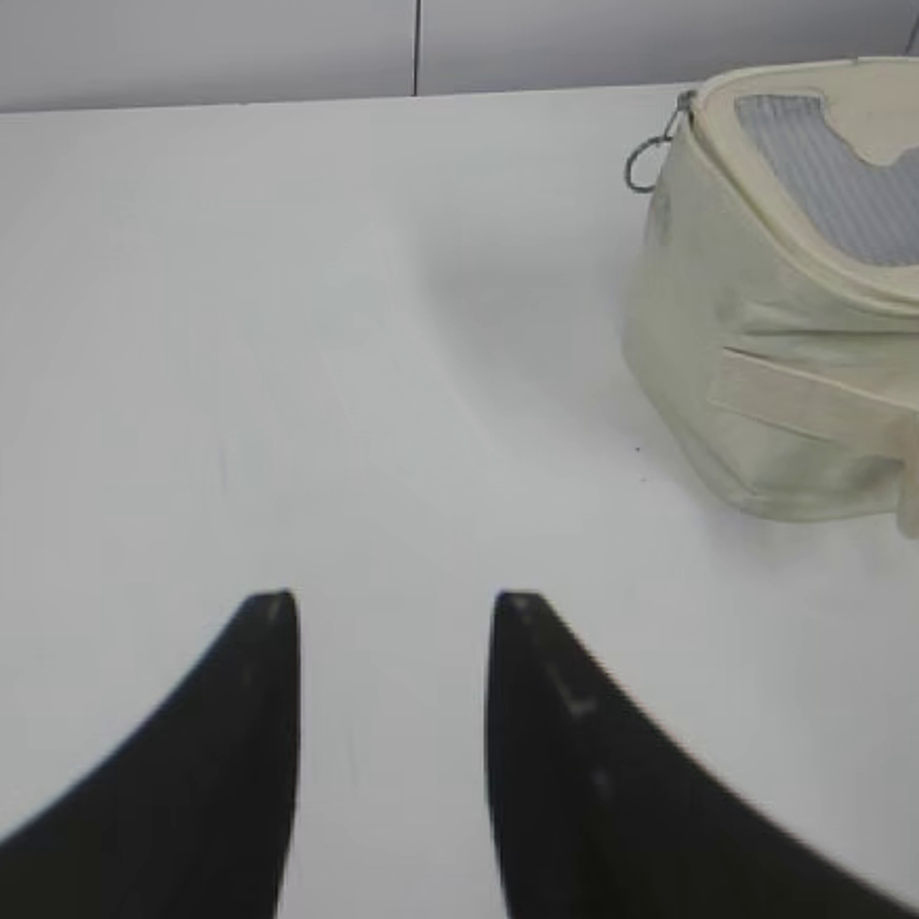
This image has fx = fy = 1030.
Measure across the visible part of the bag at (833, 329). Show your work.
Actual span ≈ 17.7 cm
Edge pixels: (833, 62), (833, 518)
Span in the image = 518 - 62 = 456 px
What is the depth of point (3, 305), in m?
0.489
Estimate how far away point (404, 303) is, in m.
0.496
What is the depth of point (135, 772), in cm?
7.9
